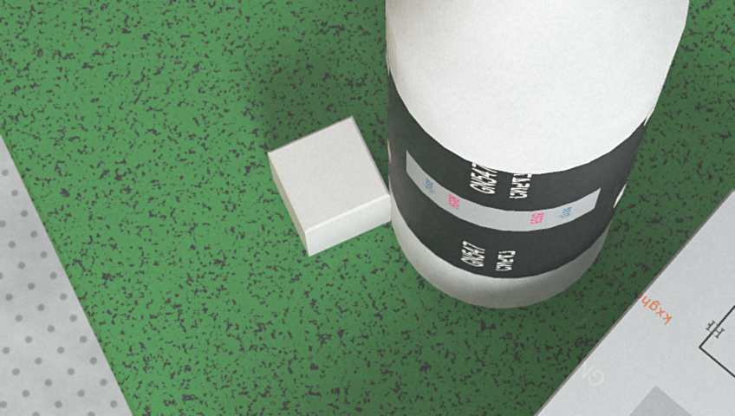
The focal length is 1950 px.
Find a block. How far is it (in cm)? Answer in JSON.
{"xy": [330, 185], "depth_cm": 63.6}
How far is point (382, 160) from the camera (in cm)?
67.1
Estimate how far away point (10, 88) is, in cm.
68.0
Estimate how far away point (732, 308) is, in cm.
58.2
